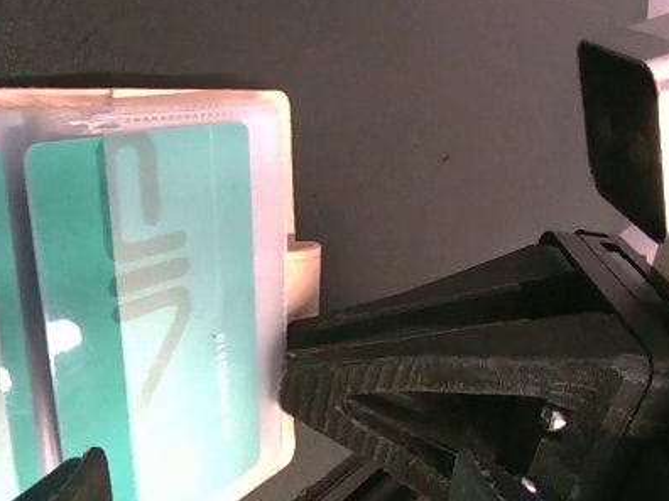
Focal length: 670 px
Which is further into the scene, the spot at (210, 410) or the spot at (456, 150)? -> the spot at (456, 150)
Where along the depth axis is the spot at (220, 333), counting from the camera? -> approximately 5.8 inches
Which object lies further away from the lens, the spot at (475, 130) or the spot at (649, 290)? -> the spot at (475, 130)
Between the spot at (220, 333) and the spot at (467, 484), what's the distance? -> approximately 2.9 inches
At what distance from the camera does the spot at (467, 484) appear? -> approximately 3.5 inches
